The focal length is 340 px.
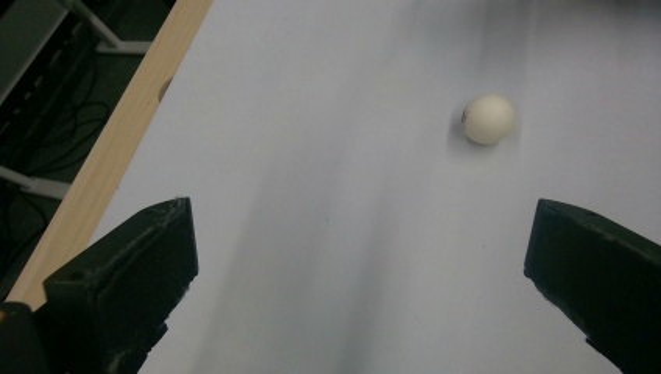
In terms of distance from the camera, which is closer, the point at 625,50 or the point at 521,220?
the point at 521,220

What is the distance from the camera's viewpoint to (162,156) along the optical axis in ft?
1.252

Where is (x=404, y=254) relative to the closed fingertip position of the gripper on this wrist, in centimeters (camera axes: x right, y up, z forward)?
(5.0, -4.7, 15.8)

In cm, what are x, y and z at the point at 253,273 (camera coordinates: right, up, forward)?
(-6.8, -7.6, 29.8)

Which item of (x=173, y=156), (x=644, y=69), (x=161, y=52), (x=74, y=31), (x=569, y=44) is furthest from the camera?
(x=74, y=31)

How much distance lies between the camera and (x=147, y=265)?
0.065 metres

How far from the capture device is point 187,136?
38.5cm

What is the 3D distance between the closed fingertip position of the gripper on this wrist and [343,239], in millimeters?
181

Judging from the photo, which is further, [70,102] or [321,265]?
[70,102]

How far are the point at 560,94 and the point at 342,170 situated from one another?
203mm

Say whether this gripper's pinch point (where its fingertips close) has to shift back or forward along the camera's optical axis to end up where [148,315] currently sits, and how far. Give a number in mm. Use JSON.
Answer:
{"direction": "back", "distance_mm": 49}

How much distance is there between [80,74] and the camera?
171.7cm

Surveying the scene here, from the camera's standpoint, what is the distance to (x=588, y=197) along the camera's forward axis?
255mm

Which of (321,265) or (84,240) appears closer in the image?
(321,265)

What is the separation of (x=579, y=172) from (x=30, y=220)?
1.797 meters

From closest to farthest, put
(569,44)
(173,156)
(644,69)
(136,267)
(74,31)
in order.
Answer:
(136,267)
(644,69)
(569,44)
(173,156)
(74,31)

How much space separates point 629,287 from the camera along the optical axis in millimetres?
64

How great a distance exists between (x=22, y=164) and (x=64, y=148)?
216 millimetres

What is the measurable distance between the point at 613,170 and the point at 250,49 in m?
0.389

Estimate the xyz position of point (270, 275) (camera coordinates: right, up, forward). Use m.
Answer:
(-0.052, -0.076, 0.293)

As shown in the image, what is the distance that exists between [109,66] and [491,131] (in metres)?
1.960

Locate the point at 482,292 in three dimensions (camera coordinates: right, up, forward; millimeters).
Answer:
(111, -77, 247)

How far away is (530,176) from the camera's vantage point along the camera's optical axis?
0.272 meters

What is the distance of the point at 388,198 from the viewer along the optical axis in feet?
0.968

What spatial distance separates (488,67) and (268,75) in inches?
9.23

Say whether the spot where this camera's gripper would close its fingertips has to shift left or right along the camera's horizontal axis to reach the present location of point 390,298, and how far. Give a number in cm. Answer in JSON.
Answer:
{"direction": "right", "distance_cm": 3.7}

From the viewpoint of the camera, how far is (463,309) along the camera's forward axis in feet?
0.807
